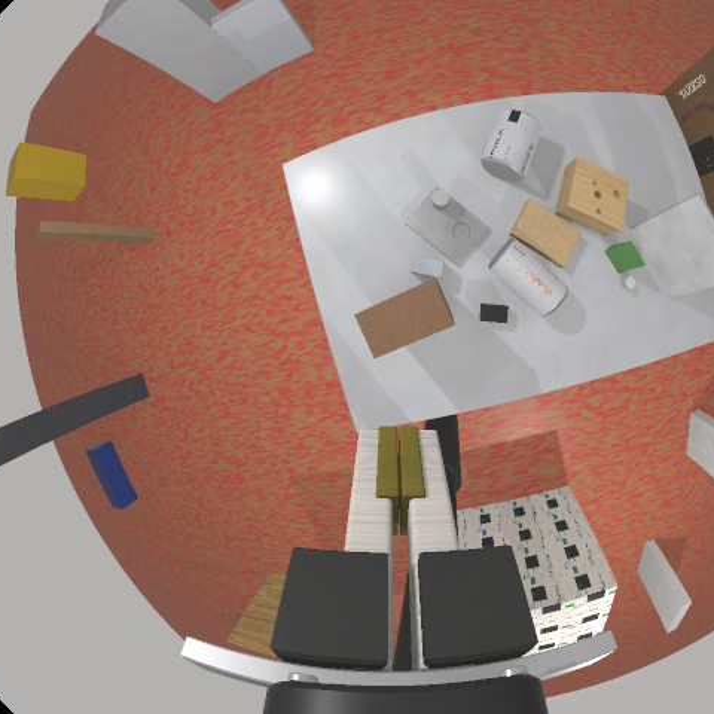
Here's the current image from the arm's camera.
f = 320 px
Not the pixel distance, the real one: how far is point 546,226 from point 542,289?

115mm.

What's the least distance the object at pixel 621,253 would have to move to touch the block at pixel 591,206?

21mm.

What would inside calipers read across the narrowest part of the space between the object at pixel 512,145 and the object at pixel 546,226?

32mm.

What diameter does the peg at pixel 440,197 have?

27mm.

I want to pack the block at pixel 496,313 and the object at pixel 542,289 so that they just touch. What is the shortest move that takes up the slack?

25mm.

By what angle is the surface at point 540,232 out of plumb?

90°.

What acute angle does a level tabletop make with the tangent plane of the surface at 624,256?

73°.

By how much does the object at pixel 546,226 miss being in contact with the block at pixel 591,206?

8mm.

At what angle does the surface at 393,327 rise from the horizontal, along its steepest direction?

0°.

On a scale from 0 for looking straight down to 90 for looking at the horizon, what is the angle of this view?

20°.

